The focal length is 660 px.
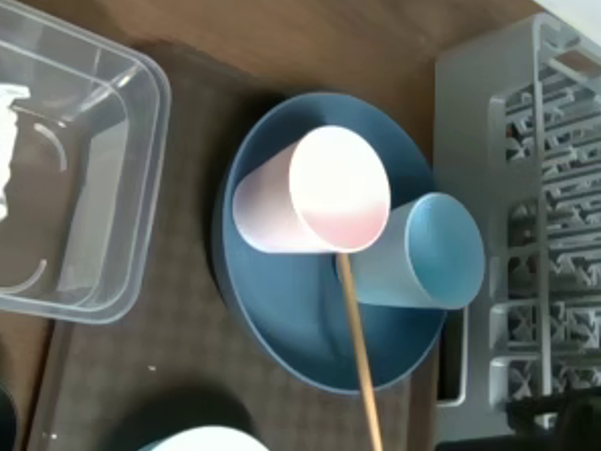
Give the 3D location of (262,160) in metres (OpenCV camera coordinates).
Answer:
(-0.026, -0.044, 0.440)

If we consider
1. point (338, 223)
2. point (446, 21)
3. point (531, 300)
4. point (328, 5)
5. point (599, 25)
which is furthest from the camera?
point (599, 25)

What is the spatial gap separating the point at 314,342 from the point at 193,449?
0.413 feet

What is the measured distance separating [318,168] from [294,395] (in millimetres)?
164

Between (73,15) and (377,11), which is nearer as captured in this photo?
(73,15)

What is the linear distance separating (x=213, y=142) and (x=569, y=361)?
38.8cm

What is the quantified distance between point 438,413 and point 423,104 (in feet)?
0.86

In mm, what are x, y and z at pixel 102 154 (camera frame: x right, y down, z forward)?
(-111, -40, 360)

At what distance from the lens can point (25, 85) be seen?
347 mm

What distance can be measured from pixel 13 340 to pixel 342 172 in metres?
0.21

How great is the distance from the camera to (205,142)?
0.44 meters

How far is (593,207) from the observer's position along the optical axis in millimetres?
618

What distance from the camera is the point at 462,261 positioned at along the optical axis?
45.7cm

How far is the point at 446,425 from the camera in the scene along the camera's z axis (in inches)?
20.43

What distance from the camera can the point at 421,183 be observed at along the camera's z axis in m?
0.51

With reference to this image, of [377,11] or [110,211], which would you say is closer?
[110,211]

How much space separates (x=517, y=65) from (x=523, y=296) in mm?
187

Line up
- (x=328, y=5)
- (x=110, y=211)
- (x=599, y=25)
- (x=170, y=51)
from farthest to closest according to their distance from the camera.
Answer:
(x=599, y=25), (x=328, y=5), (x=170, y=51), (x=110, y=211)

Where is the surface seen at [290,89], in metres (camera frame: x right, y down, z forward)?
(-0.008, -0.103, 0.498)

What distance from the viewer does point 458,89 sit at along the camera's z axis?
1.912 feet

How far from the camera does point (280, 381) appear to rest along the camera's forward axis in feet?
1.47

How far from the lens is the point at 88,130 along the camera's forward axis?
376 mm

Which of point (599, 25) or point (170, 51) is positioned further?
point (599, 25)
